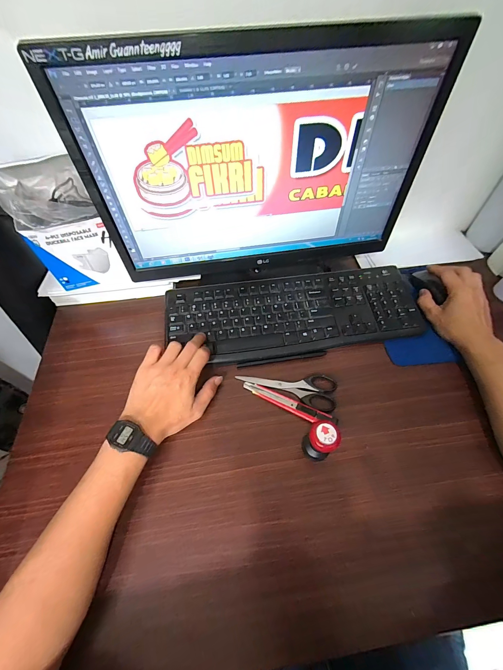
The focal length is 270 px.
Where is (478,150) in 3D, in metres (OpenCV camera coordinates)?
(0.426, -0.346, 0.507)

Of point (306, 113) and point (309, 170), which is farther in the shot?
point (309, 170)

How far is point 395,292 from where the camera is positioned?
0.49 meters

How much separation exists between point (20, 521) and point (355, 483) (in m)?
0.42

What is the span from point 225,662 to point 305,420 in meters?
0.26

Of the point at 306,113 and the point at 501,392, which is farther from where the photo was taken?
the point at 501,392

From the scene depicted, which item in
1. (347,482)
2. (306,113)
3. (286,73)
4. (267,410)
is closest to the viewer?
(286,73)

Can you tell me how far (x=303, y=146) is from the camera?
331 mm

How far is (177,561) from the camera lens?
0.31 meters

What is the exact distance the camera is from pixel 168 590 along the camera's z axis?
11.59 inches

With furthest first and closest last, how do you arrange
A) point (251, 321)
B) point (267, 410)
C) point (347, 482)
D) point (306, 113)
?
point (251, 321) → point (267, 410) → point (347, 482) → point (306, 113)

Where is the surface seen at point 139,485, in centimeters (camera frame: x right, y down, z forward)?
(-14.4, 19.4, 34.7)

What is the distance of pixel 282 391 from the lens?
41.4 centimetres

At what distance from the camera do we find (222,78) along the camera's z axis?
0.27 meters

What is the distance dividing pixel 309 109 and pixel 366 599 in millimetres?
549

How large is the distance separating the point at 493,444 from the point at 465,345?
0.471 ft

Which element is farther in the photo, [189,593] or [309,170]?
[309,170]

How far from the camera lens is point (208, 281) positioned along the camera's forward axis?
53.0cm

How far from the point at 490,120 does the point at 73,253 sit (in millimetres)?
743

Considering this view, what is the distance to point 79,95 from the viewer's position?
0.867ft

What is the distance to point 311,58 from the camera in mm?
269

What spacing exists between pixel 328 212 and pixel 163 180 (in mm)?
242

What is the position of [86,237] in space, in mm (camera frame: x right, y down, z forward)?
(-252, -149, 411)
